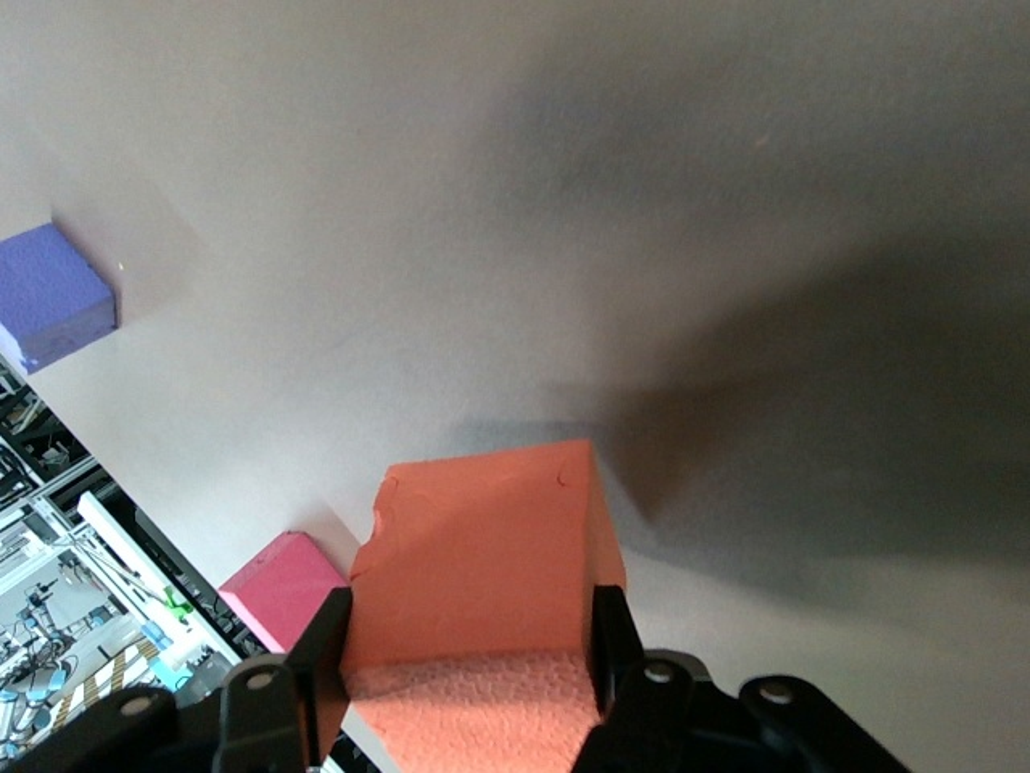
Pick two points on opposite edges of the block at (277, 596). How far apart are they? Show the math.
Real span ≈ 6.8 cm
Edges: (247, 624), (323, 556)
Span in the image = √((323 − 247)² + (624 − 556)²) = 102 px
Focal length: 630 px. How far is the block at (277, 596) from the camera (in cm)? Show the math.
Depth = focal length × real span / span in the image = 630 × 6.8 / 102 = 42.0 cm
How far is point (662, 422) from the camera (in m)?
0.163
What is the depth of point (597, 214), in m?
0.138
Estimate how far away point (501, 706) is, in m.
0.133
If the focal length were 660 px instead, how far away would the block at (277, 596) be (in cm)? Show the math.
Depth = focal length × real span / span in the image = 660 × 6.8 / 102 = 44.0 cm
